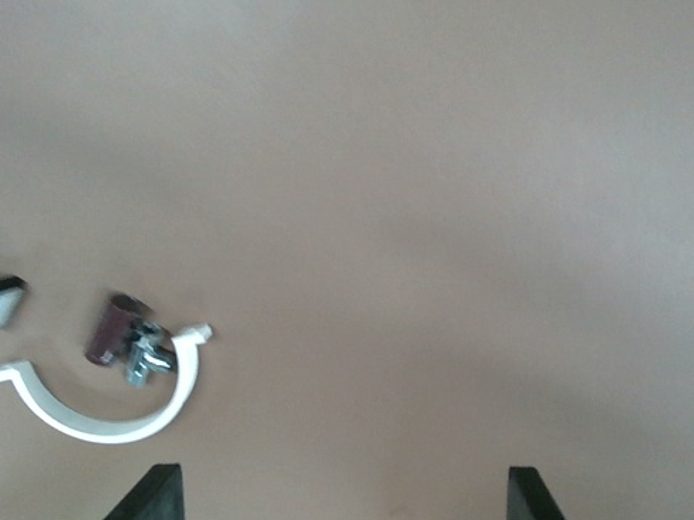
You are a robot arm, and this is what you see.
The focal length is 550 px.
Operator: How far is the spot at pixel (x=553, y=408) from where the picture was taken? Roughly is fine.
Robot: 0.52 metres.
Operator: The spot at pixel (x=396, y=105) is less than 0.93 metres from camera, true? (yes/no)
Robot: Yes.
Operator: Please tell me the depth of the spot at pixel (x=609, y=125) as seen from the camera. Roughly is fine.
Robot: 0.45 metres.
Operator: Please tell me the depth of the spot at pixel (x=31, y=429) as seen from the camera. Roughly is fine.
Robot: 0.54 metres.
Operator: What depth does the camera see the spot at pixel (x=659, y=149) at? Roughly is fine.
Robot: 0.46 metres.
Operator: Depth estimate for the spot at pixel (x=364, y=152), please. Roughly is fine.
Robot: 0.47 metres.
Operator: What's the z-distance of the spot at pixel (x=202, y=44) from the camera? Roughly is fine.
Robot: 0.45 metres.
